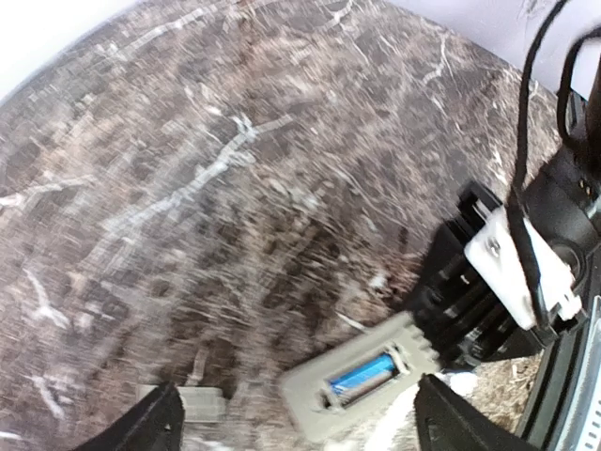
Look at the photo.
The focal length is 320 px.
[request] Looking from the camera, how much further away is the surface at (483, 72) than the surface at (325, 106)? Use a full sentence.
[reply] Subtracting the depth of the surface at (325, 106) from that of the surface at (483, 72) gives 6.2 centimeters.
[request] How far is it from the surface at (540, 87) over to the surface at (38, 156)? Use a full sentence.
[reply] Measured point to point, the surface at (540, 87) and the surface at (38, 156) are 69.3 centimeters apart.
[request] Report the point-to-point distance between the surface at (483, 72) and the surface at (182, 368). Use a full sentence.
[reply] The direct distance between the surface at (483, 72) and the surface at (182, 368) works out to 49.7 centimeters.
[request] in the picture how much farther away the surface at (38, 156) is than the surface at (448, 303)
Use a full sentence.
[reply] How much farther the surface at (38, 156) is than the surface at (448, 303) from the camera: 17.6 centimeters.
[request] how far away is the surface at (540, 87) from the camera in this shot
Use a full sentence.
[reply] Relative to the camera, the surface at (540, 87) sits at a depth of 37.5 centimeters.
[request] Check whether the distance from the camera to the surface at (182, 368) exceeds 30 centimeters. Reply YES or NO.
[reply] NO
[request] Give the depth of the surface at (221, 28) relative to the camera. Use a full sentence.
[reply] From the viewpoint of this photo, the surface at (221, 28) is 36.9 centimeters away.
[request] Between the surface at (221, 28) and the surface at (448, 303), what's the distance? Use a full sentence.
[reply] The straight-line distance between the surface at (221, 28) and the surface at (448, 303) is 42.7 centimeters.
